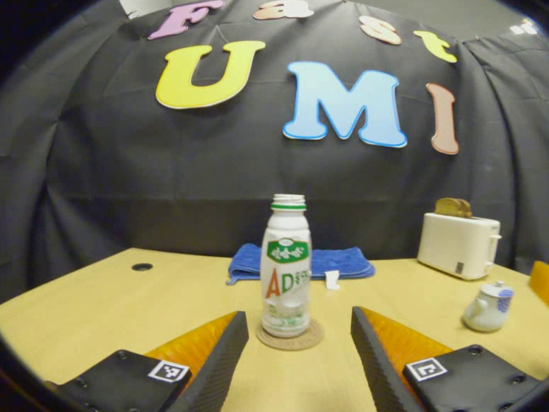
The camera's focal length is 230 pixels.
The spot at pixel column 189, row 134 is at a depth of 59 cm.
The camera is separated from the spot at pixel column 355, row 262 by 53 cm.
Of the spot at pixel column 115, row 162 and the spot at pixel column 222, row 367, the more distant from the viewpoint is the spot at pixel column 115, row 162.
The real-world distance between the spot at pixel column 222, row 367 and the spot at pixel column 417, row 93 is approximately 94 cm.
